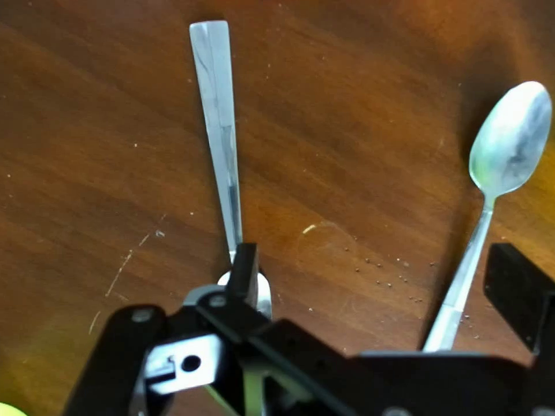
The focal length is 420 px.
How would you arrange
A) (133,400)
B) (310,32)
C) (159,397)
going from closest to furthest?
(133,400)
(159,397)
(310,32)

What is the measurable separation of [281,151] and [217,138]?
0.105ft

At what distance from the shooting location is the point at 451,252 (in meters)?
0.217

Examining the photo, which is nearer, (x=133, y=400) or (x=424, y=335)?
(x=133, y=400)

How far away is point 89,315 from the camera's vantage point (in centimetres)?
22.1

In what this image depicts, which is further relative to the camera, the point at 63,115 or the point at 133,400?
the point at 63,115

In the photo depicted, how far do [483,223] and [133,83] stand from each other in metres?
0.190

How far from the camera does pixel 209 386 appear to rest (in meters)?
0.116

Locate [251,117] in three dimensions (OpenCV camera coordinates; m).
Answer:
(-0.013, -0.045, 0.212)

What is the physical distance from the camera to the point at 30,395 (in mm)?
225

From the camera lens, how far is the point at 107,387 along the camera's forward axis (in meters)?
0.085

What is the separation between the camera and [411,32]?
0.208 m

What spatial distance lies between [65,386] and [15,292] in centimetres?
5.5

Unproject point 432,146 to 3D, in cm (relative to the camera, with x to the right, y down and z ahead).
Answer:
(7.9, -3.1, 21.3)

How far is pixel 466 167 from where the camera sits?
0.701 ft

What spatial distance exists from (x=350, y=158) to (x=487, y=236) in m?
0.083

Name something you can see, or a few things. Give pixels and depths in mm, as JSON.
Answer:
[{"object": "metal spoon", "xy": [510, 138], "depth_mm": 198}]

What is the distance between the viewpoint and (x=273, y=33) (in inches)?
8.23
